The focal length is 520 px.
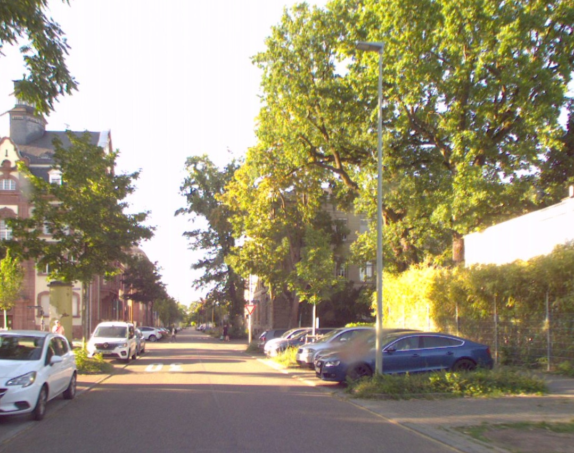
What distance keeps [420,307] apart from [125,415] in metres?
17.5

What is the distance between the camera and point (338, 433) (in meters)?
7.24

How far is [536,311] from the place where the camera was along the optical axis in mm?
15963

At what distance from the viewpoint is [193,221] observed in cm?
6519

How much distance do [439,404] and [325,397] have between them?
2431 millimetres

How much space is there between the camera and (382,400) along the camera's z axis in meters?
10.7

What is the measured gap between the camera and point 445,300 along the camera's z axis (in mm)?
21396

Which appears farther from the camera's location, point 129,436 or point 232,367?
point 232,367

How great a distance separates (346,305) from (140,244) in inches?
1478

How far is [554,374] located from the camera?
579 inches

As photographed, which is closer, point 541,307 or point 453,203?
point 541,307

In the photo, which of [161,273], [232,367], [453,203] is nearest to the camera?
[232,367]

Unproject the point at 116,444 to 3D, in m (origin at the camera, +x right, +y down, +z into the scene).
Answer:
(-2.29, 2.84, 6.30)

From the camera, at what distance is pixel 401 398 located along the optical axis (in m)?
10.8

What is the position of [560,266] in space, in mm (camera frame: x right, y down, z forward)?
(7381, 1173, 15204)

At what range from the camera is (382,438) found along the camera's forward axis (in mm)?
7068

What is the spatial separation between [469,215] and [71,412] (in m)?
22.9

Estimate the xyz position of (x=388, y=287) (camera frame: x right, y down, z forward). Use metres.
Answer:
(4.97, 3.10, 26.63)

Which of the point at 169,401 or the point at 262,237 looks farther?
the point at 262,237

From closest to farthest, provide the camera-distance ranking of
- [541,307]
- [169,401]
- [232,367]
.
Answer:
[169,401], [541,307], [232,367]

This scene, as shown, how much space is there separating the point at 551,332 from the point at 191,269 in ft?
165

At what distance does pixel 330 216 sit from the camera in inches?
2298

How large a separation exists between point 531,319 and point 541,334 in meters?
0.53
